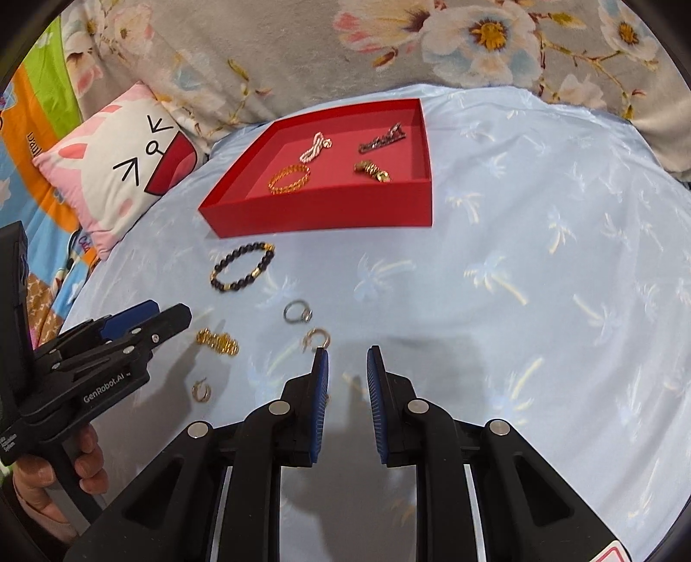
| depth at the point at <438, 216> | 23.0 cm. |
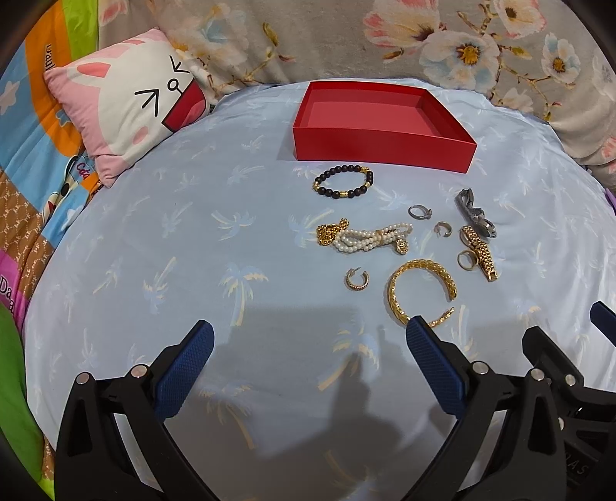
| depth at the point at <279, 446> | 11.2 cm. |
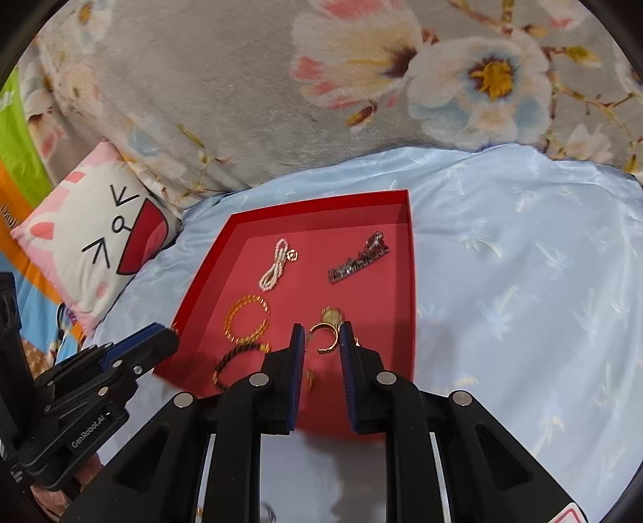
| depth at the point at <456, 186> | 25.8 cm. |
